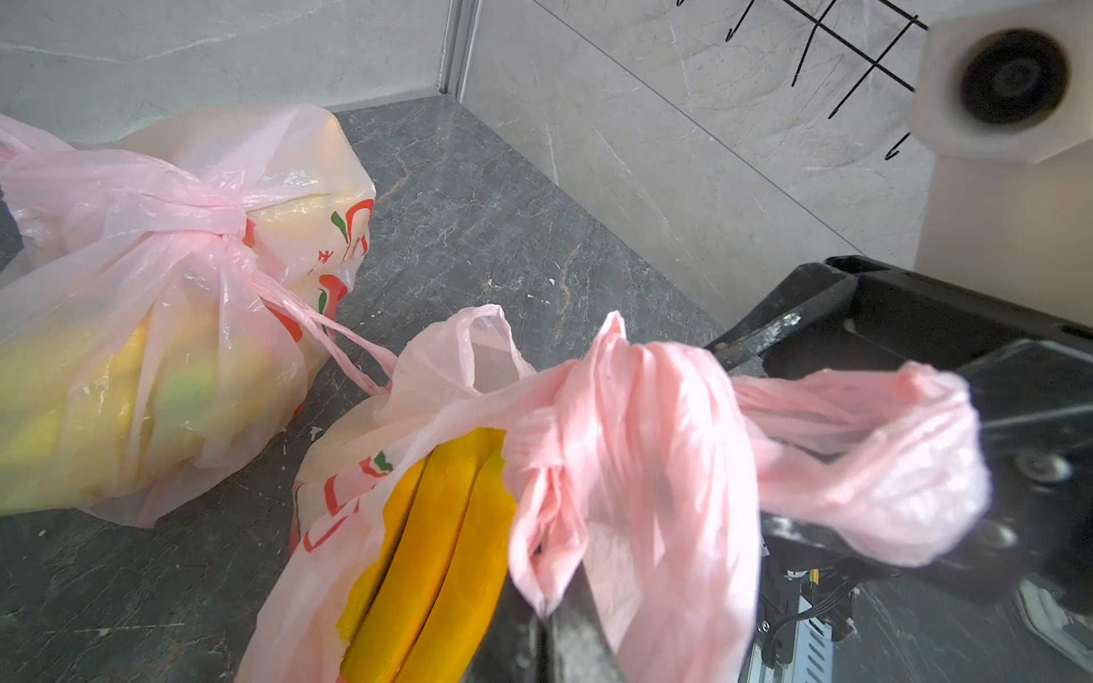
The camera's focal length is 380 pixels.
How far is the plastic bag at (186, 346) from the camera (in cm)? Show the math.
True size ≈ 21.8 cm
Opposite edges: (180, 116), (191, 498)
Size in pixels = √((191 - 180)² + (498 - 116)²) = 382 px
Depth = focal length · true size / size in pixels = 380 · 21.8 / 382 = 21.7 cm
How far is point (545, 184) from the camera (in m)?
0.643
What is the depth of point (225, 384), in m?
0.220
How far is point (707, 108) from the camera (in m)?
0.537
